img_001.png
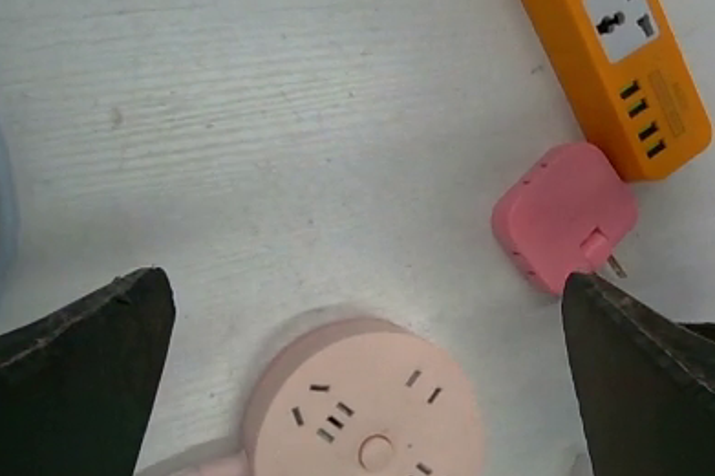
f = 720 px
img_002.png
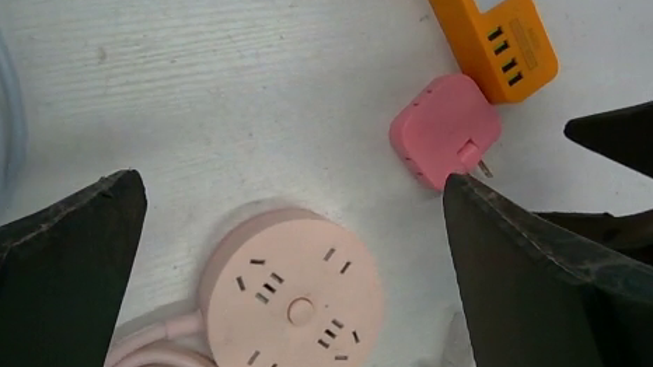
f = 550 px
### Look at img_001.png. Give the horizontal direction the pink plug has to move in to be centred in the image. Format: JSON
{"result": "left"}

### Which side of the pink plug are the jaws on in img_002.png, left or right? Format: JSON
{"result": "left"}

